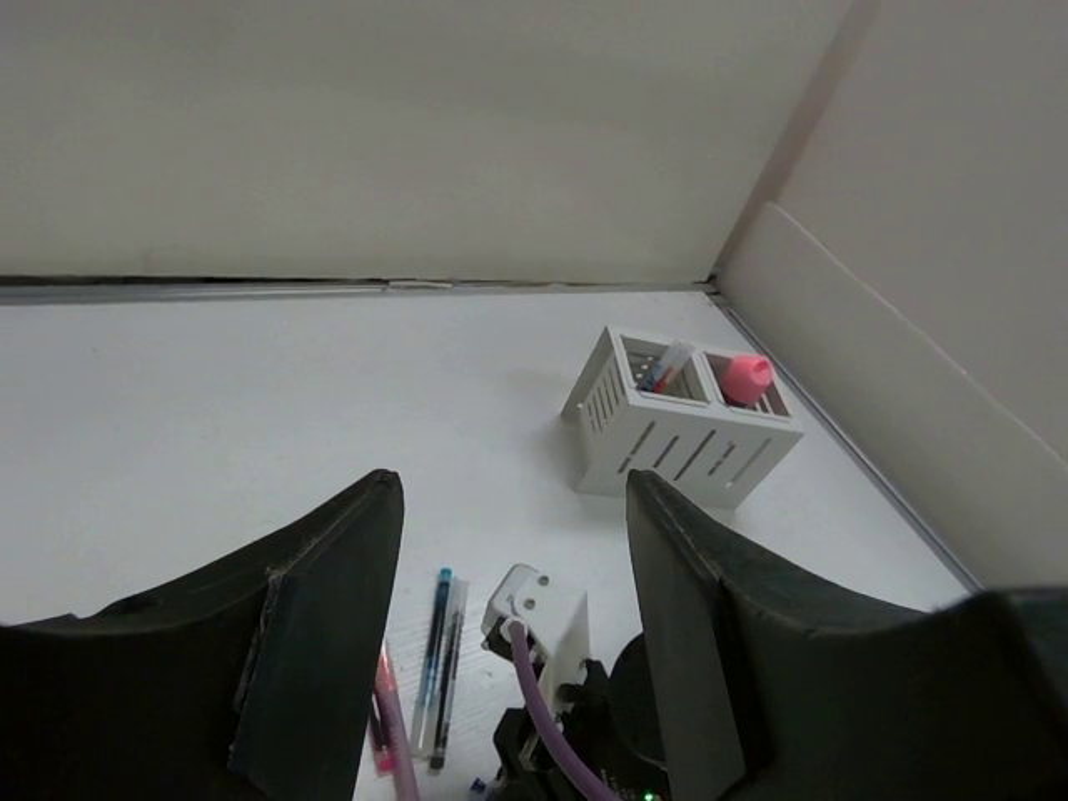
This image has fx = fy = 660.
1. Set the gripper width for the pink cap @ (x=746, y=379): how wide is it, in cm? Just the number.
4.2
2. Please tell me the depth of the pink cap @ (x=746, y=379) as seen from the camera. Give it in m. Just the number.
0.613
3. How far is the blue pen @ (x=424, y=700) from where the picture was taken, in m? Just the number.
0.455
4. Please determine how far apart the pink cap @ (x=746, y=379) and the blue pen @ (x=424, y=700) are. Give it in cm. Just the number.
39.3
